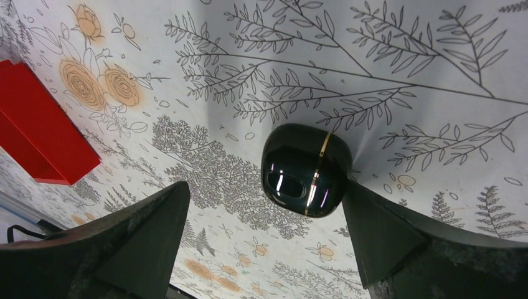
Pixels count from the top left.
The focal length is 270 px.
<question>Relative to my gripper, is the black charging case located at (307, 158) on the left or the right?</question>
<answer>To center on the black charging case, the arm must translate right.</answer>
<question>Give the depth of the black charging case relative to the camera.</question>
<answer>The photo places the black charging case at a depth of 12.4 cm.</answer>
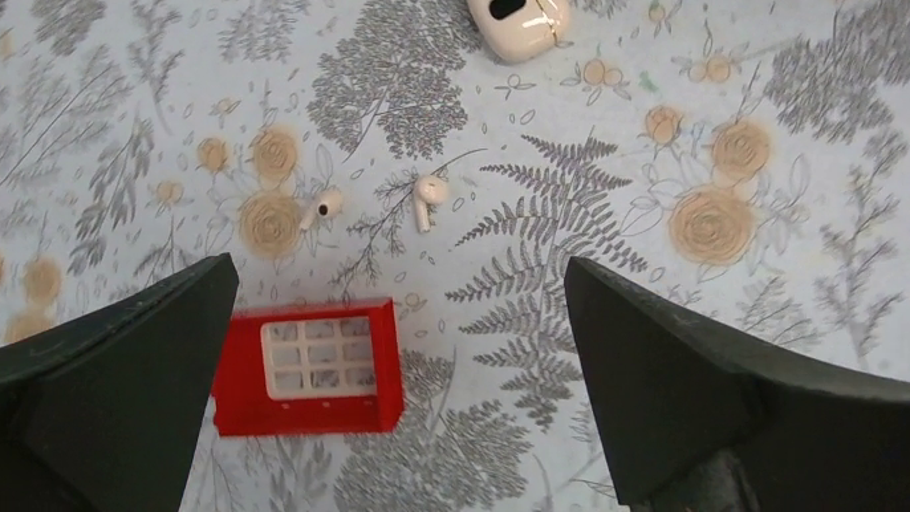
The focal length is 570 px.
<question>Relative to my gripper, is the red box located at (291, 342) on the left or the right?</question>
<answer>To center on the red box located at (291, 342), the arm must translate left.</answer>
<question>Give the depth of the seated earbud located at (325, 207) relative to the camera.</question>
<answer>The photo places the seated earbud located at (325, 207) at a depth of 31.3 cm.</answer>
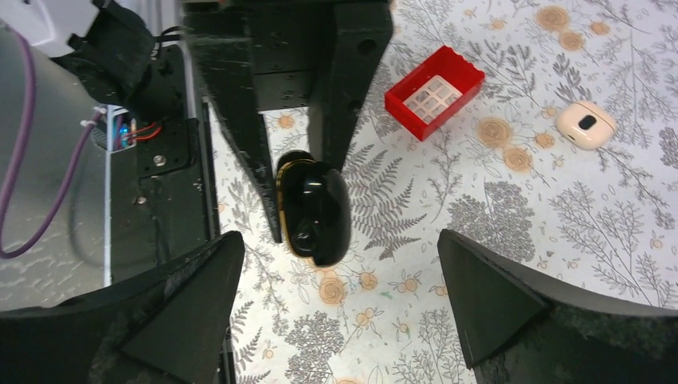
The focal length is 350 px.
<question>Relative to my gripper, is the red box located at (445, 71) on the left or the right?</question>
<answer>To center on the red box, the arm must translate right.</answer>
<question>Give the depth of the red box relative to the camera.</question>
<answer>The photo places the red box at a depth of 41.6 cm.</answer>
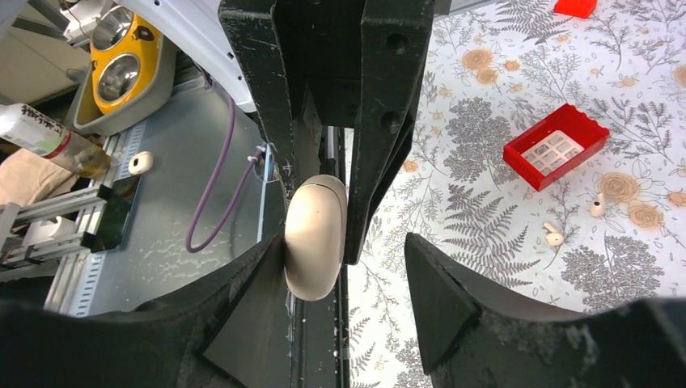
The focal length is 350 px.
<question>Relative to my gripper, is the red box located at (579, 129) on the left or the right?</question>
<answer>To center on the red box located at (579, 129), the arm must translate right.</answer>
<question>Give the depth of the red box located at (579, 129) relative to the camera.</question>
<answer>The photo places the red box located at (579, 129) at a depth of 43.0 cm.</answer>
